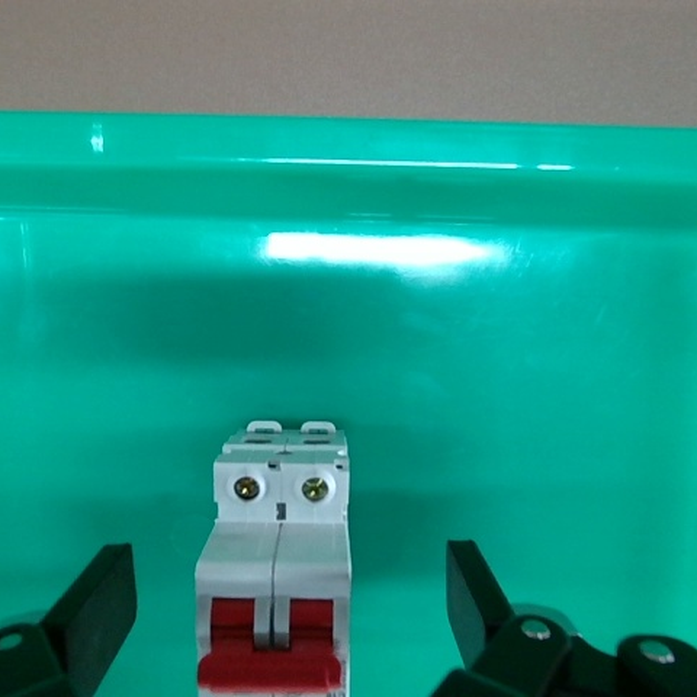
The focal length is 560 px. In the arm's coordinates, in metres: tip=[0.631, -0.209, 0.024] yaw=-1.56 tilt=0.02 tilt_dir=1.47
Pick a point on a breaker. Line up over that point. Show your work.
Breaker: at (276, 574)
Going straight down, the gripper lands at: (290, 555)
Offset right in the picture ≈ -0.001 m
Offset up in the picture ≈ 0.013 m (measured parallel to the ground, though from here the point appears below the landing spot)
Picture right, in the arm's axes = (cos(yaw), sin(yaw)) = (cos(-1.56), sin(-1.56)) = (0.011, -1.000)
Picture up, in the arm's axes = (-sin(yaw), cos(yaw)) = (1.000, 0.011)
Move = offset right · picture right + offset up · picture up = -0.001 · (0.011, -1.000) + 0.013 · (1.000, 0.011) = (0.013, 0.001) m
Target = tip + move = (0.631, -0.209) + (0.013, 0.001) = (0.644, -0.208) m
Distance to move = √(0.013² + 0.001²) = 0.013 m
Already lined up (within 0.02 m)? 0.013 < 0.02, so yes
